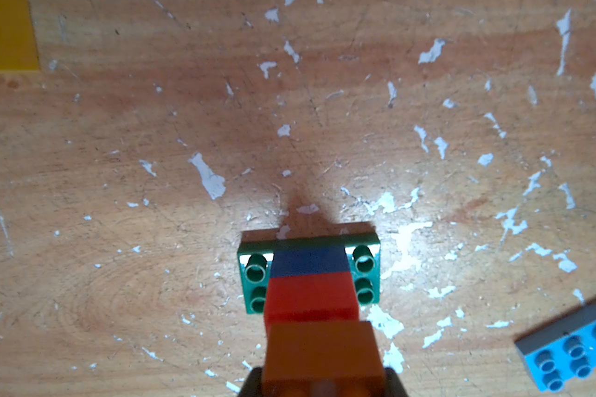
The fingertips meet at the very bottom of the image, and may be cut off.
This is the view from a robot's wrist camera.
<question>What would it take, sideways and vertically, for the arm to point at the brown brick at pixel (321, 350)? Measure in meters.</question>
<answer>Right 0.001 m, up 0.019 m</answer>
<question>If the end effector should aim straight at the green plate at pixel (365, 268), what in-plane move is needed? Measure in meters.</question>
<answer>Right 0.021 m, up 0.002 m</answer>
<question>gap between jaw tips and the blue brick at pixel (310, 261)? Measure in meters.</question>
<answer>0.043 m</answer>
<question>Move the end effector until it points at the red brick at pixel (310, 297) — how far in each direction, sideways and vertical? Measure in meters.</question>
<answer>Left 0.003 m, up 0.013 m</answer>
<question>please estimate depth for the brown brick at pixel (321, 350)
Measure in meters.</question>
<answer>0.082 m</answer>
